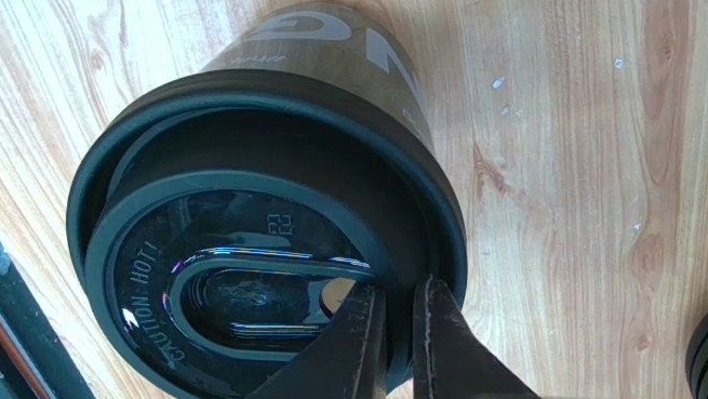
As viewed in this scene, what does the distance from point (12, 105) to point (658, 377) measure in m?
0.29

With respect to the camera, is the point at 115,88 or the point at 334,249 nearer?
the point at 334,249

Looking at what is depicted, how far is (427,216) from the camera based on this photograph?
14.3 centimetres

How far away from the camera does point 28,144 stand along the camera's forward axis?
0.27 metres

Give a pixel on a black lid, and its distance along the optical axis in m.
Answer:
[200,270], 0.141 m

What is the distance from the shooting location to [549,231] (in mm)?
269

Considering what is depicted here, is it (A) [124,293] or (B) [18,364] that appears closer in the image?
(A) [124,293]

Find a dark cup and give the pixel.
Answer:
(326, 43)

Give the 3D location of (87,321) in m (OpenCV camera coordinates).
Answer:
(-0.120, 0.055, 0.320)

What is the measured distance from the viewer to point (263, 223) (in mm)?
137

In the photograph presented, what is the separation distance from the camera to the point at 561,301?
288 mm

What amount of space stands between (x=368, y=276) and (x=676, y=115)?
156mm

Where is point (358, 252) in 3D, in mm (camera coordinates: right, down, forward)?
(1, 10, 137)

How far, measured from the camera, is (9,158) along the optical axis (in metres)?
0.27

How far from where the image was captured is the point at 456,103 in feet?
0.80

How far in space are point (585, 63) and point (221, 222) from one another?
0.15m

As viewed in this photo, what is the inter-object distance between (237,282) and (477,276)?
0.16 m

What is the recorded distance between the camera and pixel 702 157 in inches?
9.64

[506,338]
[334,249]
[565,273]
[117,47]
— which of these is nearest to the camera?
[334,249]
